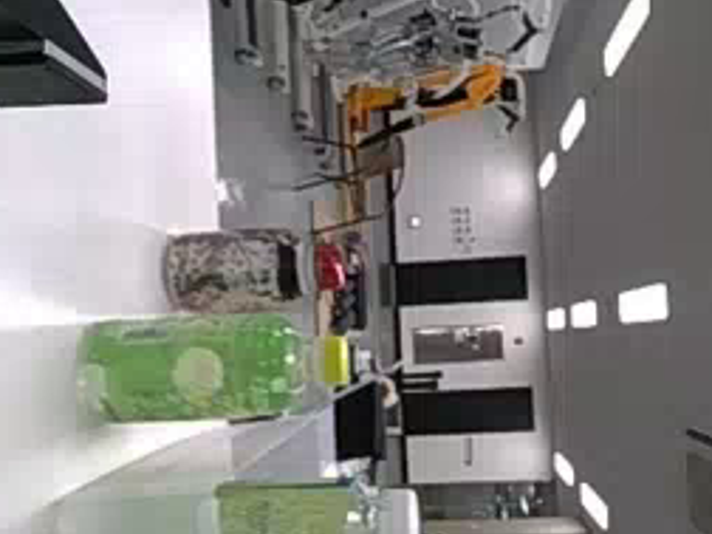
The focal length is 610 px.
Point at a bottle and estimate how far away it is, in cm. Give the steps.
Position in the image: (185, 368)
Opposite edges: (79, 372), (347, 362)
Size in the image = √((347 - 79)² + (372 - 362)²) = 268 px
Physical size ≈ 15.3 cm
Distance = focal length × physical size / size in the image = 610 × 15.3 / 268 = 34.8 cm
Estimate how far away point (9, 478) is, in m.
0.291
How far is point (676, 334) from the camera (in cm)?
446.6
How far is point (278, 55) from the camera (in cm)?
387.5
